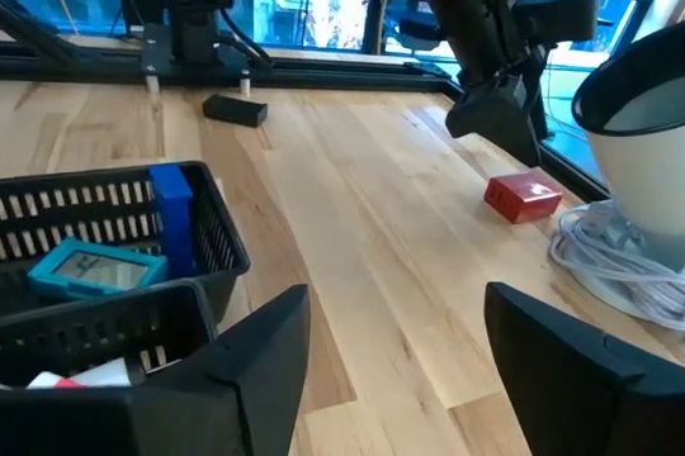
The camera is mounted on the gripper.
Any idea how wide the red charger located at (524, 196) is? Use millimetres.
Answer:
64 millimeters.
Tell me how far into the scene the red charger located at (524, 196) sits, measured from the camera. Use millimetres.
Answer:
368 millimeters.
